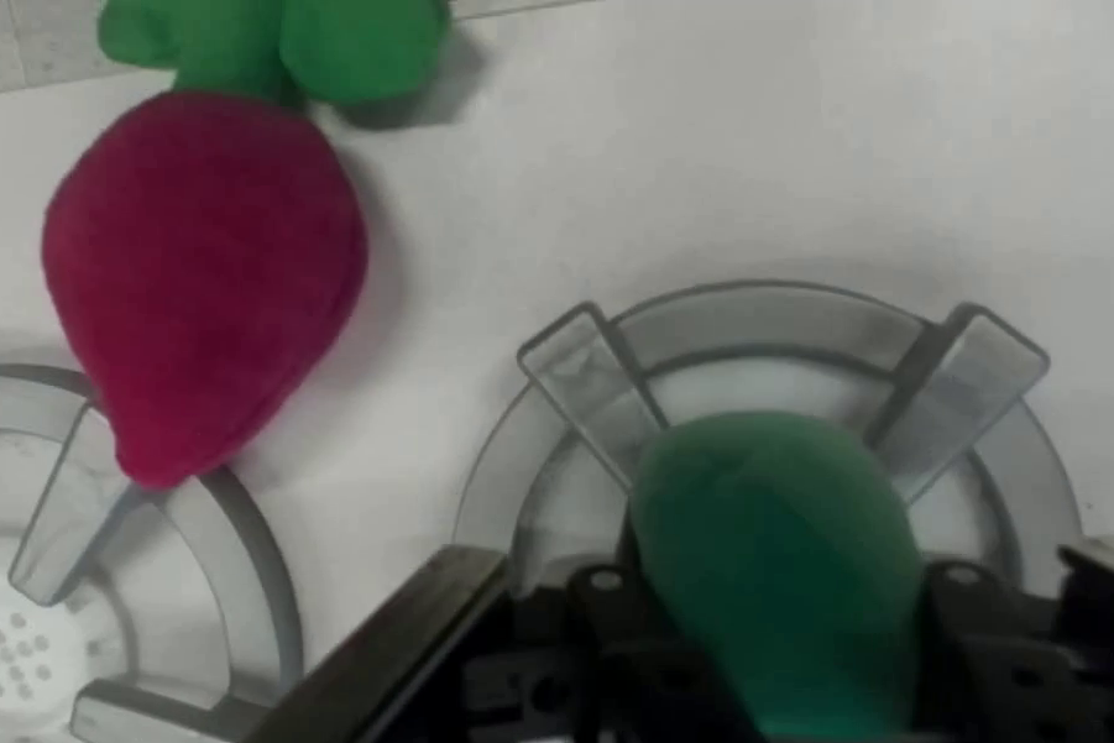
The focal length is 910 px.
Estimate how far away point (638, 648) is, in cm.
10.4
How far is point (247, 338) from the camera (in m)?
0.160
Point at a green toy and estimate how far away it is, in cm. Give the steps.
Position in the image: (782, 560)
Opposite edges: (648, 577), (919, 577)
Size in the image = 919 - 648 = 271 px
True size: about 3.9 cm
Distance from the camera = focal length * true size / size in the image = 910 * 3.9 / 271 = 13.1 cm
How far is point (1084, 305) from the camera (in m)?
0.184
